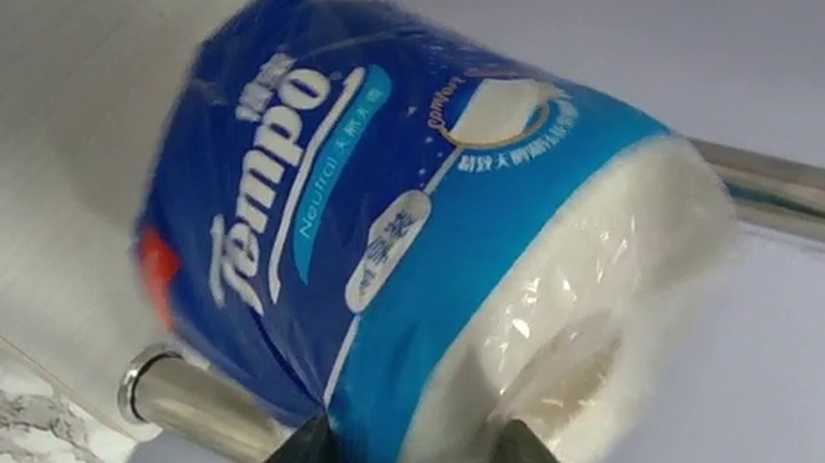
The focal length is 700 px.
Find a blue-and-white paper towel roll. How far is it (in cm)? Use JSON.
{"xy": [416, 235], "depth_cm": 11.5}
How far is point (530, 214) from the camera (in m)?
0.110
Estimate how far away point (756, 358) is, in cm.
35.4
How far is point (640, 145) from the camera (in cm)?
11.4
